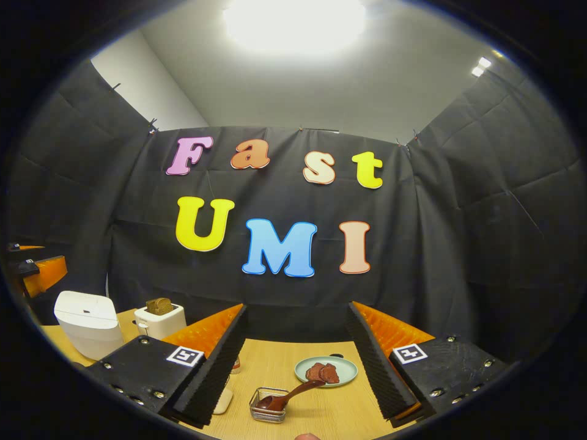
What's the distance to the pale wooden table at (276, 366) from the camera position in centimetres?
=> The estimated depth of the pale wooden table at (276, 366) from the camera is 48.0 cm.
Checking: how far is point (139, 183) from my camera right now in centimetres?
=> The distance between the lens and point (139, 183) is 101.5 cm.
Which is the more faraway one, point (252, 341) or point (365, 238)?
=> Seen from the camera, of point (252, 341) and point (365, 238) the further one is point (365, 238).
What depth would a depth sensor at the camera report for point (343, 148) in centimetres?
=> The z-distance from the camera to point (343, 148) is 115.7 cm.
is point (275, 225) closer than 40 cm to the camera
=> No
